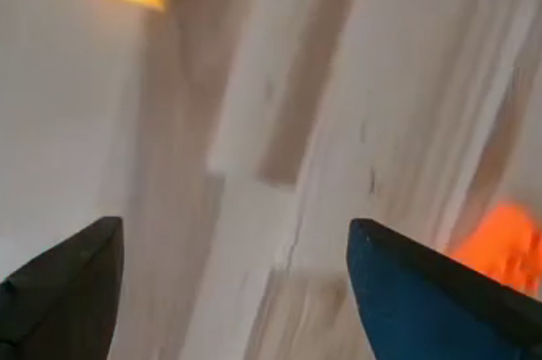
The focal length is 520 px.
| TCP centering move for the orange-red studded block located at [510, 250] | 5.8 inches to the right; 3.1 inches down. |
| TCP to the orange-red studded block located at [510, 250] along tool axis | 5.2 inches. |
